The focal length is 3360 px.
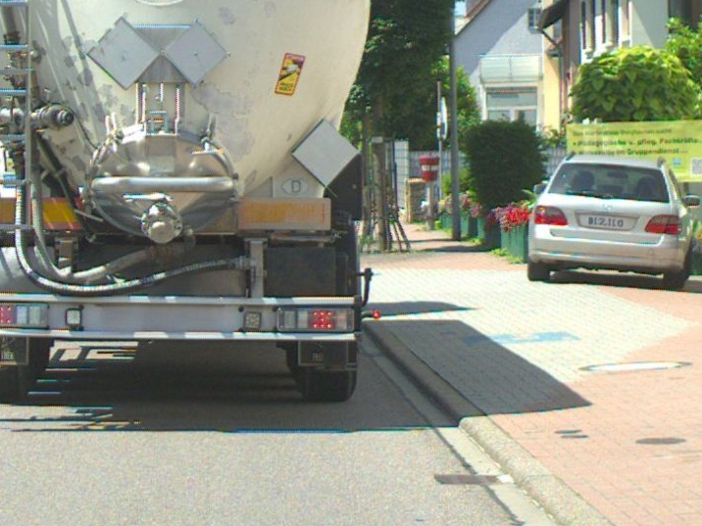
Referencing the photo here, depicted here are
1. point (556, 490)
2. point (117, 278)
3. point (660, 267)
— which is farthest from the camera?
point (660, 267)

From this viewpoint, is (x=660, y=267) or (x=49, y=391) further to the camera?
(x=660, y=267)

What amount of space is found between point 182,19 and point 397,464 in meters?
3.05

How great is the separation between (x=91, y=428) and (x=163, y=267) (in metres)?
1.16

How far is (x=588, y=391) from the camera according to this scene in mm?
22262

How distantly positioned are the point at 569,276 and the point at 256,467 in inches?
839

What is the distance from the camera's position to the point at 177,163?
1915cm

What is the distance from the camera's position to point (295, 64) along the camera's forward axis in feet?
63.3

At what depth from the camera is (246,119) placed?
19216 millimetres

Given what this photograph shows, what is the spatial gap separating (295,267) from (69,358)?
426 centimetres

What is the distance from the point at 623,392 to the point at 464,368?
3397 mm

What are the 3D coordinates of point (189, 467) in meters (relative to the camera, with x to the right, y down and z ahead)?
(-0.84, 1.06, 17.49)

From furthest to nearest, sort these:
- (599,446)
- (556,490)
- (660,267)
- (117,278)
(660,267) > (117,278) > (599,446) > (556,490)

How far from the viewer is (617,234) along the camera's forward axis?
1480 inches

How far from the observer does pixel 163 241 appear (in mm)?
19886

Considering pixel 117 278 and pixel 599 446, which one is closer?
pixel 599 446

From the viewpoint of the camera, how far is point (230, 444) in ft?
61.8

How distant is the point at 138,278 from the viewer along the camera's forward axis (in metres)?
19.4

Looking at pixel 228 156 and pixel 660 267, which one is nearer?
pixel 228 156

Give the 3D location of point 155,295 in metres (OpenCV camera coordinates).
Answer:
(-1.12, 0.19, 19.22)

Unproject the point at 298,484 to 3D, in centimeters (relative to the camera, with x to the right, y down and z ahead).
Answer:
(-26, 108, 1652)

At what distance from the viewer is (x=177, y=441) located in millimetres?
19203

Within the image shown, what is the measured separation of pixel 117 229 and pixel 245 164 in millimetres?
983
